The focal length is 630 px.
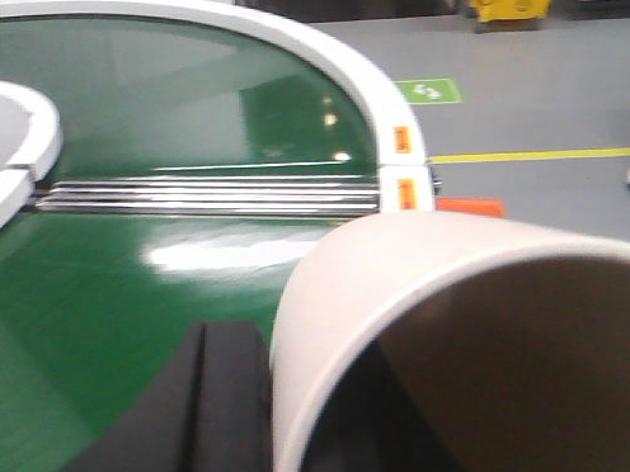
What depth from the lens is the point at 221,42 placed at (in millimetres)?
1311

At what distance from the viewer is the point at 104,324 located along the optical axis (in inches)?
25.60

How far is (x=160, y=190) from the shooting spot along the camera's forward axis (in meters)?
0.852

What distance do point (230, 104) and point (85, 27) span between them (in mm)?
591

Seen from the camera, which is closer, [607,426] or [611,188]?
[607,426]

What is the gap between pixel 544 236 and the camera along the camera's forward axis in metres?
0.100

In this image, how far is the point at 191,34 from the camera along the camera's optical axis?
4.447 feet

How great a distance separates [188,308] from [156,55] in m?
0.773

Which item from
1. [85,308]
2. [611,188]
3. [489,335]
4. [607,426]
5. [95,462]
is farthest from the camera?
[611,188]

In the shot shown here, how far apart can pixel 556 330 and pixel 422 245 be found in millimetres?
56

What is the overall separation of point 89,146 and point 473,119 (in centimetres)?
213.5

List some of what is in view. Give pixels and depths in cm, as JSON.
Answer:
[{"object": "cream cup", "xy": [394, 273], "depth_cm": 10.6}, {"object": "green belt", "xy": [38, 311], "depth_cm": 66.5}]

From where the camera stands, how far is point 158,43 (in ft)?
4.329

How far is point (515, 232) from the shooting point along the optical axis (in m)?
0.108

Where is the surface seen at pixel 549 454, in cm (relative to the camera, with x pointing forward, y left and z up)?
(14.7, -5.2, -4.9)

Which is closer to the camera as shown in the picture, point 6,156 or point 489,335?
point 489,335

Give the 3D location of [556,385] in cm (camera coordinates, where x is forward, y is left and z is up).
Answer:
(15.3, -5.6, -3.5)

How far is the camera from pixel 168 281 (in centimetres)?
70.3
